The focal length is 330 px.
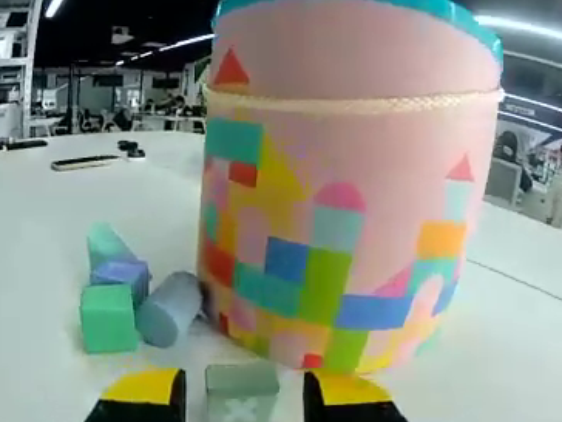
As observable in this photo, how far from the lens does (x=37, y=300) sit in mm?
173

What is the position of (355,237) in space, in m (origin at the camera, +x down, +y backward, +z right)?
(0.011, -0.143, 0.034)

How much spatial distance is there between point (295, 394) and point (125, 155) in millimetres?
823

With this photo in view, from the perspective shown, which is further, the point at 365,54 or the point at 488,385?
the point at 488,385

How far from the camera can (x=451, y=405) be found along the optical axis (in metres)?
0.142

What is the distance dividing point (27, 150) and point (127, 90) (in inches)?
207.07

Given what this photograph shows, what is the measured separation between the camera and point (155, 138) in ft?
4.199

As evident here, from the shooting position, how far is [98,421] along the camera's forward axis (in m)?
0.061

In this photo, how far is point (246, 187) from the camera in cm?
15.8

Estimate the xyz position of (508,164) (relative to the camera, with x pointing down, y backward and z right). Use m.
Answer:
(-0.363, -1.993, 1.740)

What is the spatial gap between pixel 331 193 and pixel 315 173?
0.011 m

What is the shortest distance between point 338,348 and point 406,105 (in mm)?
123

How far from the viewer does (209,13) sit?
4.213 meters

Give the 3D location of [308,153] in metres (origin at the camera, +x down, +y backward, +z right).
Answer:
(-0.024, -0.138, 0.012)

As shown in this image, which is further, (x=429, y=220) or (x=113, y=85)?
(x=113, y=85)

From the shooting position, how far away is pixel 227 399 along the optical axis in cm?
10.8

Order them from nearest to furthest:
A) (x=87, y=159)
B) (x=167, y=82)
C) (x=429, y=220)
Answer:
1. (x=429, y=220)
2. (x=87, y=159)
3. (x=167, y=82)

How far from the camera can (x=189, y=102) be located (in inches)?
226.49

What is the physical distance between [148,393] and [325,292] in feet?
0.313

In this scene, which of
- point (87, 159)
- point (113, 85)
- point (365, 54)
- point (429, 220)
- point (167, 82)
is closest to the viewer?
point (365, 54)

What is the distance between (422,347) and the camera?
0.181m

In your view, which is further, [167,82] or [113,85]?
[167,82]

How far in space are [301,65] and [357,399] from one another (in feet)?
0.418
